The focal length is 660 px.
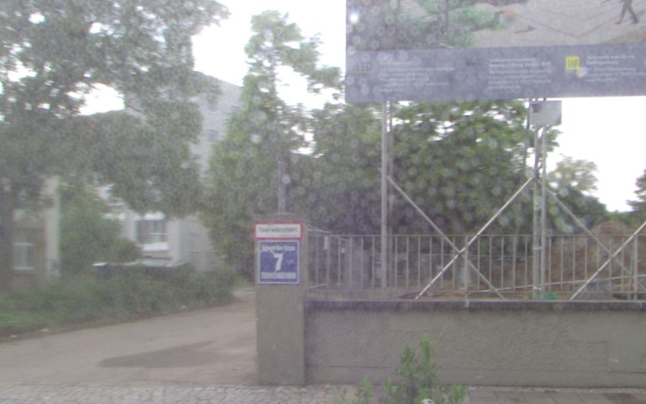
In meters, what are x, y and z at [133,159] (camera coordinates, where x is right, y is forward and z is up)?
(-5.30, 18.70, 1.13)

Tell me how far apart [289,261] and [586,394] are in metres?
3.70

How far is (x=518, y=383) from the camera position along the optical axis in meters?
7.40

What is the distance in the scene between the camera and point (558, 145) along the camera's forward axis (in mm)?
32034

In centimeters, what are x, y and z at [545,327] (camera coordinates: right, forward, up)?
(258, 742, -139)

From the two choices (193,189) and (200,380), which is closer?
(200,380)

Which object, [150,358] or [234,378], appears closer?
[234,378]

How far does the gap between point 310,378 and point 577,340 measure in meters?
3.16

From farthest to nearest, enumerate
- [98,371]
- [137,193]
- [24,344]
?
[137,193], [24,344], [98,371]

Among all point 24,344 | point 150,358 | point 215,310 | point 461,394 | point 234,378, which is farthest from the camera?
point 215,310

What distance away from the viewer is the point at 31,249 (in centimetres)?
3807

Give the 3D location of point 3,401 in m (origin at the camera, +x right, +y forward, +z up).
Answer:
(-3.42, 6.91, -2.05)

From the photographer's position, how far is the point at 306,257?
8011 mm

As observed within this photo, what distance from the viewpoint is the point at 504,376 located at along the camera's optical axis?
743 centimetres

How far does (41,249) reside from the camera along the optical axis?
124 feet

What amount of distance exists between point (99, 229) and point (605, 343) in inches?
2022

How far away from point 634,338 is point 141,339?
904 centimetres

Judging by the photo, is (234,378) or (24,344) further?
(24,344)

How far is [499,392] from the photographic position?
23.5ft

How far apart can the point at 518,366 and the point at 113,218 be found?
5360 centimetres

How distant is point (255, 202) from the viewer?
35379mm

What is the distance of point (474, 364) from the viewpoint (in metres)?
7.49

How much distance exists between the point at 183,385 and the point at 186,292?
14.9 meters
